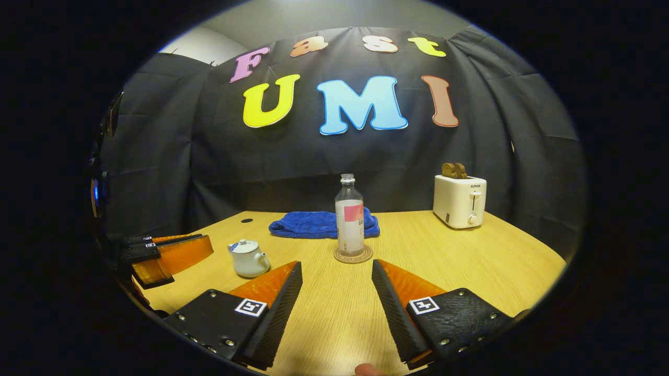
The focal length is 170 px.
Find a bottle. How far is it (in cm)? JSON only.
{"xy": [349, 207], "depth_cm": 31.0}
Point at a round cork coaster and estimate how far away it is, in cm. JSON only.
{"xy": [358, 259], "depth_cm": 31.8}
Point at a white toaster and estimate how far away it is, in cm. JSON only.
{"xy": [458, 207], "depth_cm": 33.9}
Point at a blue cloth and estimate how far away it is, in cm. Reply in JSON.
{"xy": [310, 225], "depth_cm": 47.2}
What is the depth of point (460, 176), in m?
0.37
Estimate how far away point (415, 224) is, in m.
0.46
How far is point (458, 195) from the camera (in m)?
0.34
